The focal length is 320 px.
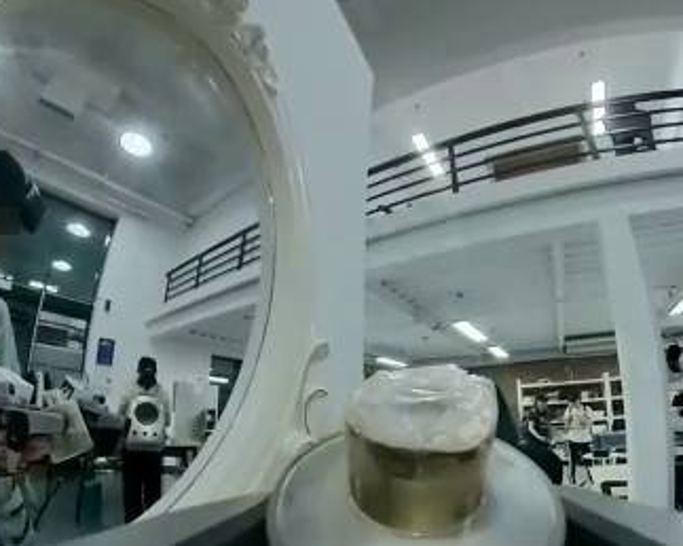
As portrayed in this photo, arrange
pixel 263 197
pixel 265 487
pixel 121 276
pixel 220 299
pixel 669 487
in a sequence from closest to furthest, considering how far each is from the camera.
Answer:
pixel 265 487
pixel 263 197
pixel 669 487
pixel 220 299
pixel 121 276

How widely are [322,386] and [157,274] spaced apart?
217.17 inches

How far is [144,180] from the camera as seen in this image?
488.9 centimetres

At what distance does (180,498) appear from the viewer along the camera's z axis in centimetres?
25.1

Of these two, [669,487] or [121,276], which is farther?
[121,276]

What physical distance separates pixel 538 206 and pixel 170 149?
4637 millimetres

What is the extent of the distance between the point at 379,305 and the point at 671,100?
3766 mm

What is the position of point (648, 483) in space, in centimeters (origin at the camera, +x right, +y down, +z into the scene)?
(179.1, 119.8, 108.1)

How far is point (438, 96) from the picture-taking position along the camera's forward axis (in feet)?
11.981

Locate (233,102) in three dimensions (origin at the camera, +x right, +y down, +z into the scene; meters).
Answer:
(-0.150, -0.232, 0.429)

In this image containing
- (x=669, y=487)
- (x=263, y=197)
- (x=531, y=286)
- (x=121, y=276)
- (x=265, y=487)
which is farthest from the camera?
(x=121, y=276)

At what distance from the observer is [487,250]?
95.10 inches

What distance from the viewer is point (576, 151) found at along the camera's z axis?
2.212m

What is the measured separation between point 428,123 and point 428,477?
14.695 feet

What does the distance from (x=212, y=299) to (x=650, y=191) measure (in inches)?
178.39

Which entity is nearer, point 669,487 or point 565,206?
point 669,487

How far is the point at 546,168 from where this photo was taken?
2.336 metres

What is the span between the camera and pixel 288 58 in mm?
493

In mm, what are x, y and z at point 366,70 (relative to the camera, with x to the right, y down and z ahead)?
(53, -591, 893)

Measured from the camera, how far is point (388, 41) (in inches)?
131.85

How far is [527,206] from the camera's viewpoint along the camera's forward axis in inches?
84.60

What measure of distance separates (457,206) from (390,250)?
2.223 ft

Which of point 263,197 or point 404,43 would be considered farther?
point 404,43
